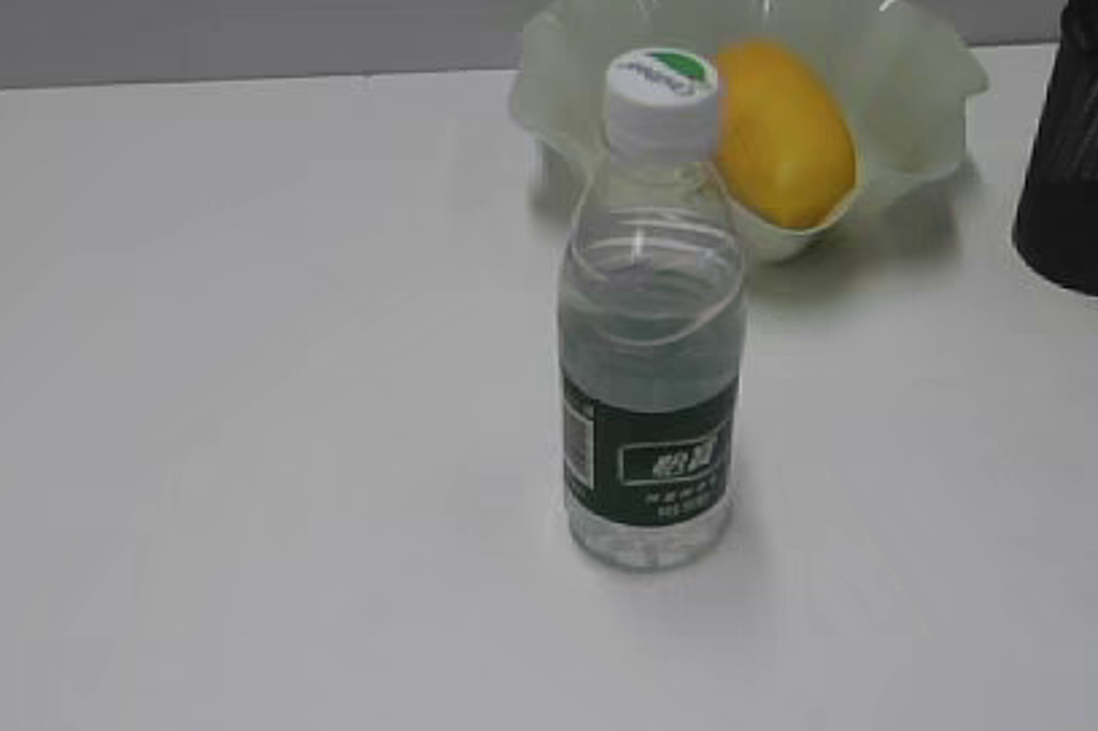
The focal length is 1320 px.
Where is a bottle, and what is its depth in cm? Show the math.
Location: (648, 295)
Opposite edges: (559, 308), (743, 308)
Size in the image = 743 - 559 = 184 px
True size ≈ 5.5 cm
Depth = focal length * true size / size in the image = 1320 * 5.5 / 184 = 39.5 cm
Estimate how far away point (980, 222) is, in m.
0.606
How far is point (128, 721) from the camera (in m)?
0.415
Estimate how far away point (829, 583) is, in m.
0.459
